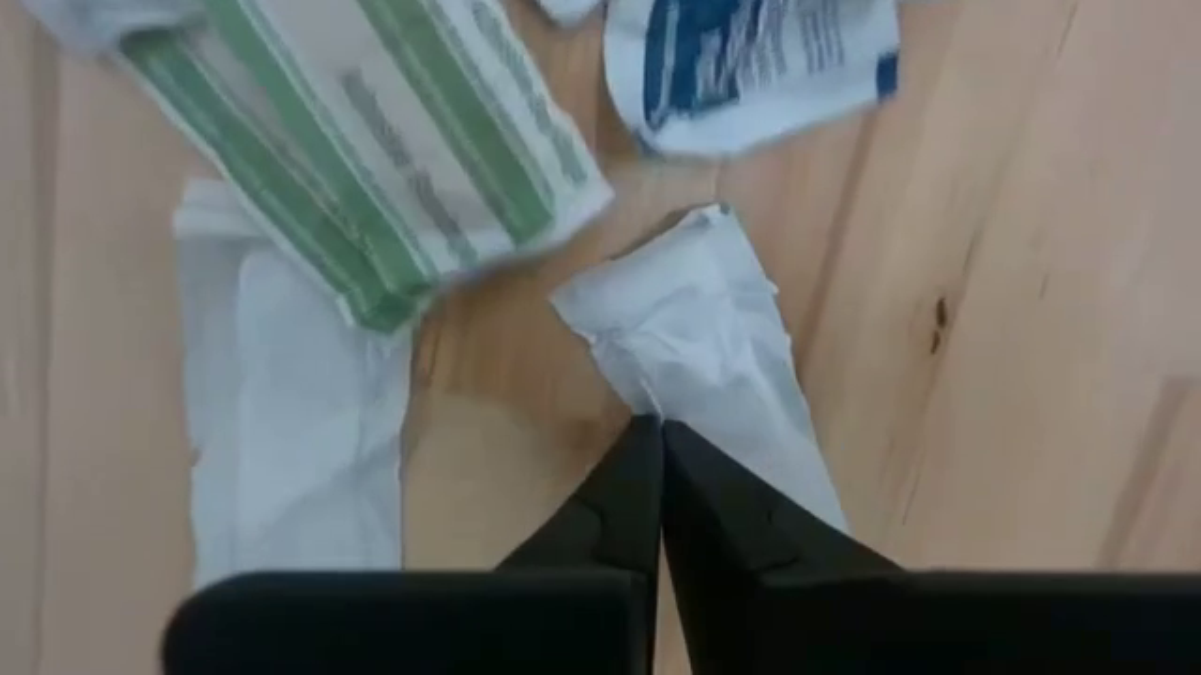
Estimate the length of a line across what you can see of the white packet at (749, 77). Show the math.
True size ~ 4.7 cm
Edges: (607, 77), (896, 77)
Size in pixels = 896 - 607 = 289 px
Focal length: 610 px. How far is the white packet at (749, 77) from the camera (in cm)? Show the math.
Distance = focal length * true size / size in pixels = 610 * 4.7 / 289 = 9.9 cm
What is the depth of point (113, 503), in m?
0.098
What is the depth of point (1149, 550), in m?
0.127
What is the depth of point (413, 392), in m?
0.100
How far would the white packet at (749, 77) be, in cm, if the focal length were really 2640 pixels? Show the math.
Distance = focal length * true size / size in pixels = 2640 * 4.7 / 289 = 42.9 cm
